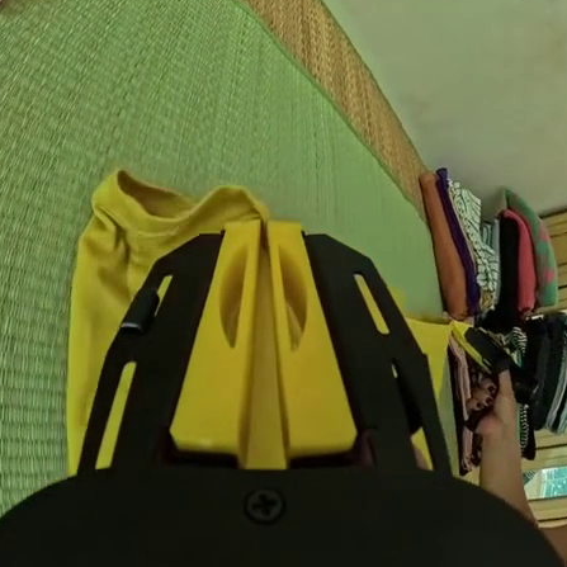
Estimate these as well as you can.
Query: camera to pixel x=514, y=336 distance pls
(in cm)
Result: Maybe 104.4cm.
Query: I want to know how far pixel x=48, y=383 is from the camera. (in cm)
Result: About 16.2cm from the camera.
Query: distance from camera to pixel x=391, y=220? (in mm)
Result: It's about 733mm away.
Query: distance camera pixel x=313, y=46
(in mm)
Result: Roughly 554mm.
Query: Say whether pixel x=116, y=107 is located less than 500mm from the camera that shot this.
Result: yes
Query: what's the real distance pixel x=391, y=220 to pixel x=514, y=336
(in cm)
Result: The distance is about 69.5cm.
